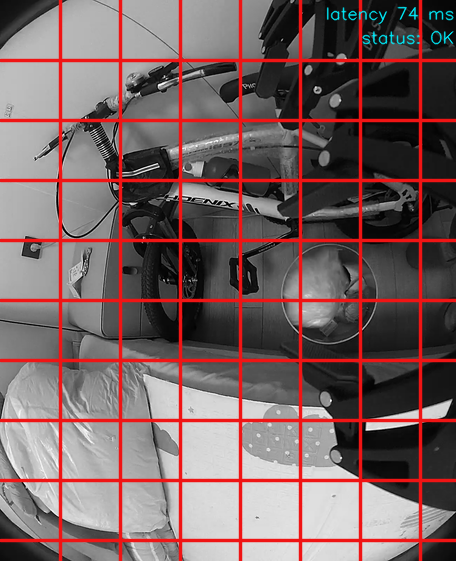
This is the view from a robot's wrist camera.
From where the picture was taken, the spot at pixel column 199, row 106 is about 38.5 cm away.
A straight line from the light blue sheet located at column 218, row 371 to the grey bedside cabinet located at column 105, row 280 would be 44.6 cm long.
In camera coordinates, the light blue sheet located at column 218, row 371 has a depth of 35.0 cm.
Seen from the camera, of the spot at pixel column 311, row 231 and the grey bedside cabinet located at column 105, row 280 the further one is the spot at pixel column 311, row 231.
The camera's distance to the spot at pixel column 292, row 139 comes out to 34.0 cm.
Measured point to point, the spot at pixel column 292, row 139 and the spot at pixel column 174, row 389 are 51.3 cm apart.
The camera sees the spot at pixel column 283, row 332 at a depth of 73.7 cm.
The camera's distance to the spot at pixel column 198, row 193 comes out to 46.4 cm.
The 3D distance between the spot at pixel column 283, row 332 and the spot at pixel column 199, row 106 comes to 74.7 cm.
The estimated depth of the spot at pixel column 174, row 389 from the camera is 33.3 cm.
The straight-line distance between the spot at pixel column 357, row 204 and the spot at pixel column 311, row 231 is 30.1 cm.
